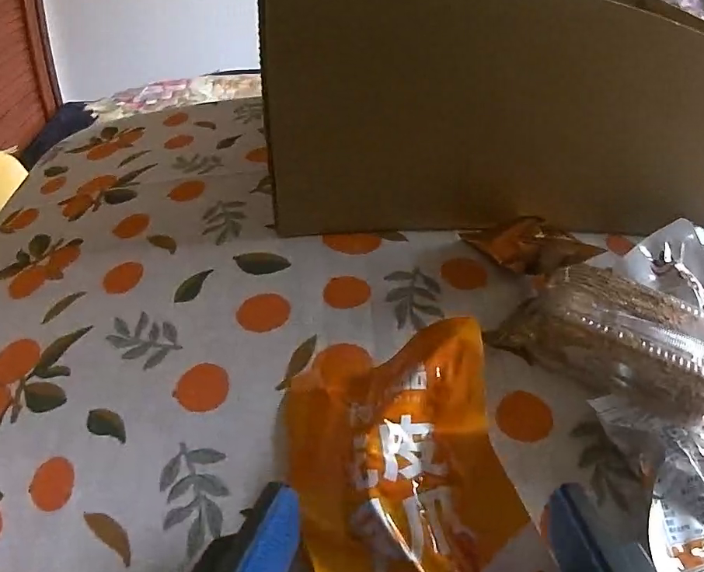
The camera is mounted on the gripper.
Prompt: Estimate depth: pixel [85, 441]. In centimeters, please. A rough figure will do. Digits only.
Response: 14

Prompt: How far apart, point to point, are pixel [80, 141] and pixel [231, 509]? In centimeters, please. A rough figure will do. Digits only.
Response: 32

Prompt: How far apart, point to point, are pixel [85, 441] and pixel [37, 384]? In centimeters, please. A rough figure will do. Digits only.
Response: 4

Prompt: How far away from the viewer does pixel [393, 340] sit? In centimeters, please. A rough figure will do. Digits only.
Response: 17

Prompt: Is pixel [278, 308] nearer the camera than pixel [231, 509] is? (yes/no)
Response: No

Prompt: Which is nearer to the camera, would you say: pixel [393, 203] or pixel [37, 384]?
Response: pixel [37, 384]

